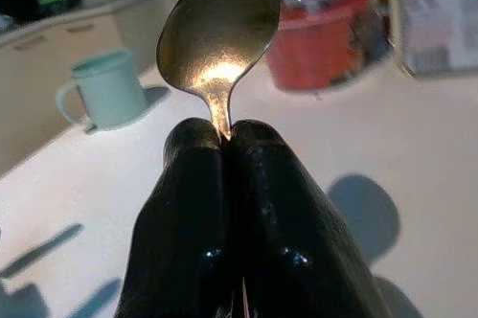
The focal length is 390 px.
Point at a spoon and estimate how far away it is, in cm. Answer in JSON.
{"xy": [217, 32], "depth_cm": 12.1}
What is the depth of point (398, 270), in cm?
19.8
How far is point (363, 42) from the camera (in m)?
0.403
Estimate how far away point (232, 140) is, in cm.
9.7
